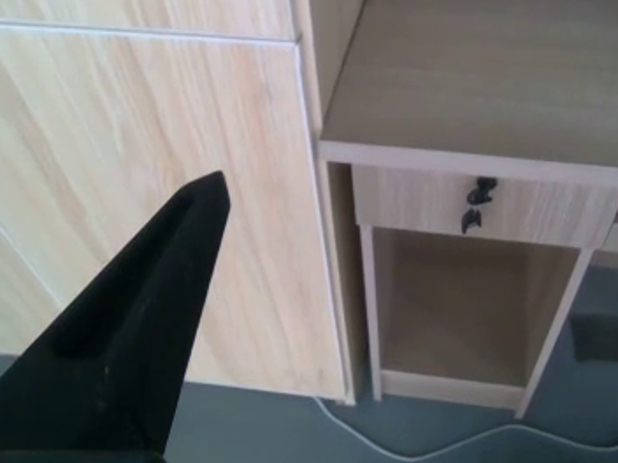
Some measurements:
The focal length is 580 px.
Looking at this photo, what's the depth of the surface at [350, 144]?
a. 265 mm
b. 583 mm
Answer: b.
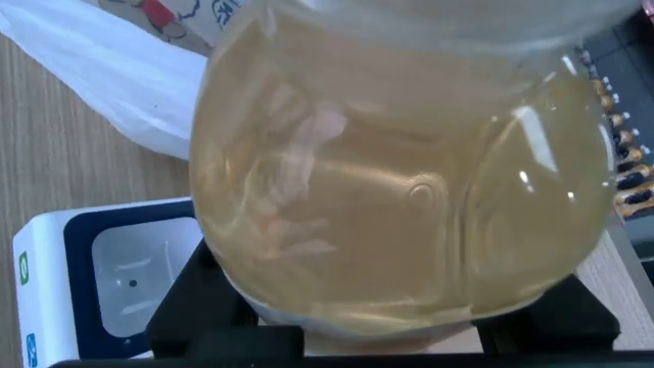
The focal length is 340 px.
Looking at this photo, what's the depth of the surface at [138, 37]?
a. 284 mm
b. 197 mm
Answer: b.
